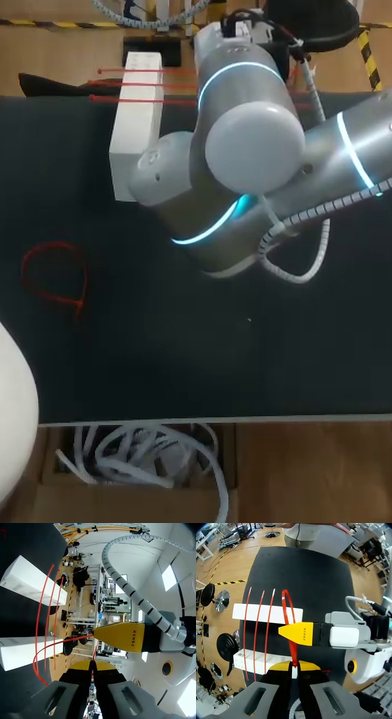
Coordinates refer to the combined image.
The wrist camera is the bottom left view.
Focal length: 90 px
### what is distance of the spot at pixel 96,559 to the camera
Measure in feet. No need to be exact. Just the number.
8

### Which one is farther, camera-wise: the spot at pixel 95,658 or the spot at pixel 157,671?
spot at pixel 95,658

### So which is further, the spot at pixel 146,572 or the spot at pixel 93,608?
spot at pixel 93,608

